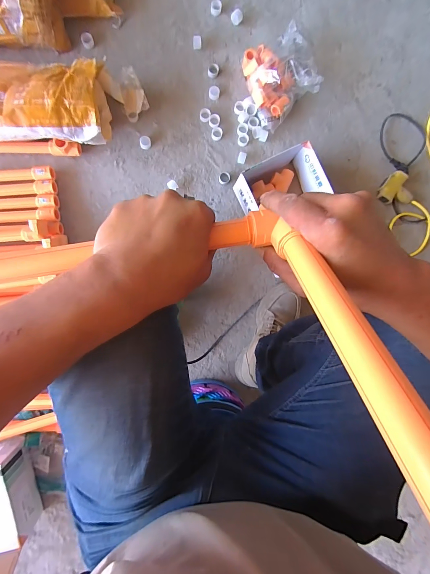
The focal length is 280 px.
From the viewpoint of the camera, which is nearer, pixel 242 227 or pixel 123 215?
pixel 123 215

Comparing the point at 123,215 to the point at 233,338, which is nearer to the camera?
the point at 123,215

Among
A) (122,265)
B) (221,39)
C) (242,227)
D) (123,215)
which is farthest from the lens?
(221,39)

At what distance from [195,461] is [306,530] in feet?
0.53

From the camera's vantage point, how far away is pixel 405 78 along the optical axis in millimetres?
810

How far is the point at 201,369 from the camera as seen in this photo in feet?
2.50

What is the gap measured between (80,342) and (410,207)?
0.93 metres

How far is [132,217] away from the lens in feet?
0.76

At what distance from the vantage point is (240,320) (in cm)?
77.1

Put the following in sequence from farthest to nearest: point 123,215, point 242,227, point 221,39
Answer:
point 221,39 → point 242,227 → point 123,215

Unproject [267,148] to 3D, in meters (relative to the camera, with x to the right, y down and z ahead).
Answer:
(0.144, -0.380, 0.777)

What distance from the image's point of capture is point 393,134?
0.81 m

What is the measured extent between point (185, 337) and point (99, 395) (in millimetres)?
512

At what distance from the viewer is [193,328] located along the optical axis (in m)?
0.76

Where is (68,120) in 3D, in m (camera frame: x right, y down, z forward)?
(-0.316, -0.358, 0.604)

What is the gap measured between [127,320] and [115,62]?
0.81 metres

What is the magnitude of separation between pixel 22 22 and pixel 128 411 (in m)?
0.87

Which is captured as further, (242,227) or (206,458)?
(206,458)

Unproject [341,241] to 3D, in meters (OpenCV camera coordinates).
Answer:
(0.094, -0.034, 0.211)

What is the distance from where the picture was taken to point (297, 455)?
0.38 metres

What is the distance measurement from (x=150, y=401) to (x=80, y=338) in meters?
0.11

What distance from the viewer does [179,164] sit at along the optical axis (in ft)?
2.49

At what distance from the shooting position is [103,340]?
20.1 cm
